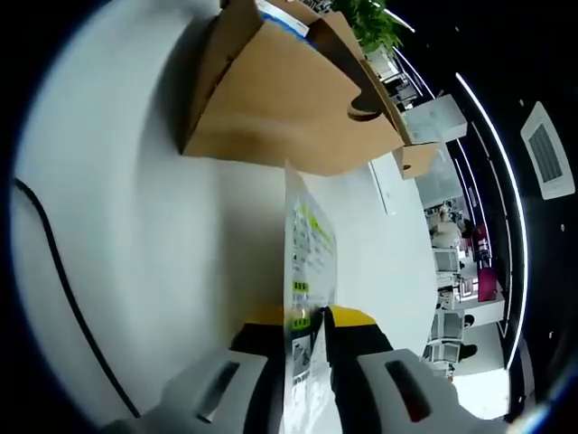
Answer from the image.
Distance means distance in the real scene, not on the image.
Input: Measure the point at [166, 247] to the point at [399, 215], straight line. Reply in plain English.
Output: I'd say 0.441 m.
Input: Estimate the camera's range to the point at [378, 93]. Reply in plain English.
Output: I'd say 0.151 m.
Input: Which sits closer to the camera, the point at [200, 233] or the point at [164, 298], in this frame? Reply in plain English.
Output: It's the point at [164, 298].
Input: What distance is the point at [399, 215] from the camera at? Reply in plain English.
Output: Somewhere near 0.404 m.
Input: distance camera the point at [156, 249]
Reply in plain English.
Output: 0.081 m or so.
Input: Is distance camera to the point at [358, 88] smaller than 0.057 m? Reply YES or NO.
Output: NO
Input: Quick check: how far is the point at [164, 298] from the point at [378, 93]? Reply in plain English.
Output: Roughly 0.241 m.
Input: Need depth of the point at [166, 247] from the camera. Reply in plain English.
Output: I'd estimate 0.086 m.
